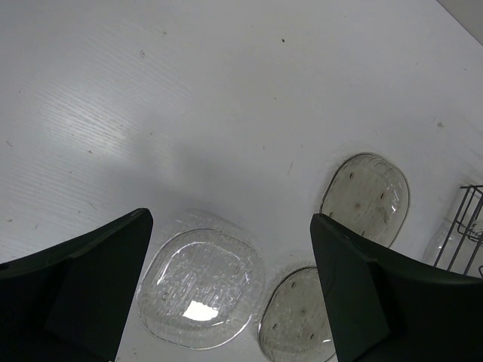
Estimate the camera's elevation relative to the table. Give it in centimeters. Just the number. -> 34.0
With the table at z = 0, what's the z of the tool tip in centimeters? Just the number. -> 20.0
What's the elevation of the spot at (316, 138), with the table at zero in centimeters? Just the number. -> 0.0
